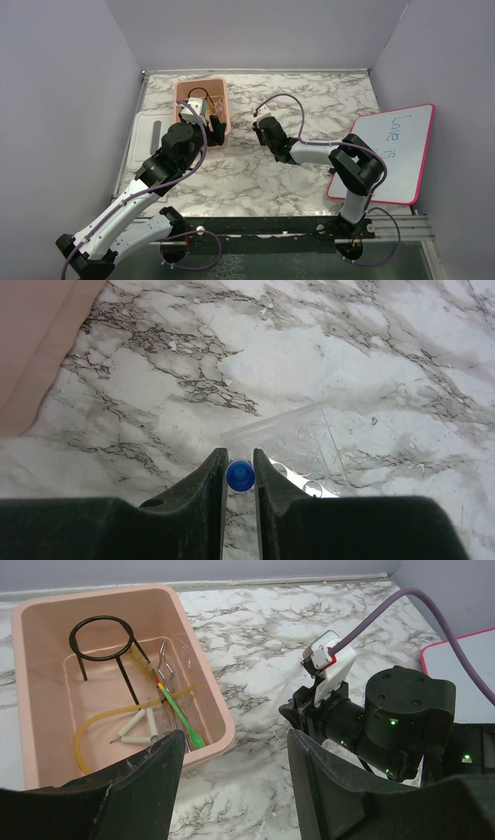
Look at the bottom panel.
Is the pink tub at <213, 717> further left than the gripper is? Yes
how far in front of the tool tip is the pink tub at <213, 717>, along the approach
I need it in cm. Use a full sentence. Measured along the approach axis, the fingertips are short of the pink tub at <213, 717> by 12.8 cm.
